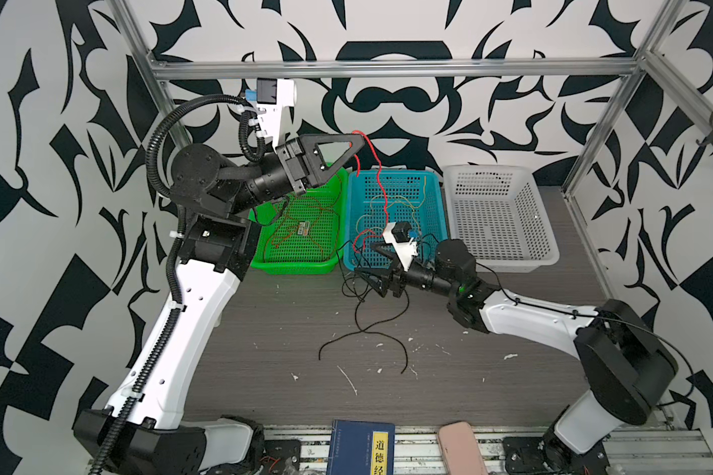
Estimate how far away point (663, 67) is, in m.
0.865
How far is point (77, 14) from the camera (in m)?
0.774
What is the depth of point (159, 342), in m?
0.417
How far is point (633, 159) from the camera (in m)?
0.996
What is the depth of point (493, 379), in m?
0.863
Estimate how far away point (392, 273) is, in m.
0.722
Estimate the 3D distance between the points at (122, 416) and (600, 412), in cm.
59.1
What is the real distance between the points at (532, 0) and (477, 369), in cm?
84.4
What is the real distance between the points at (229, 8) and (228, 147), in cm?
40.5
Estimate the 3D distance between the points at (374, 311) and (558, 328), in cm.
51.8
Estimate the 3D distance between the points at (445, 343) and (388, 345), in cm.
13.7
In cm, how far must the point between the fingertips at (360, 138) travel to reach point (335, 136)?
3.3
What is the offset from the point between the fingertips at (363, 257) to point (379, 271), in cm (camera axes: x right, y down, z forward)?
3.2, 2.0, -6.9
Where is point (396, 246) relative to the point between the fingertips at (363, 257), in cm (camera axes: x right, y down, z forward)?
6.5, -2.8, -8.4
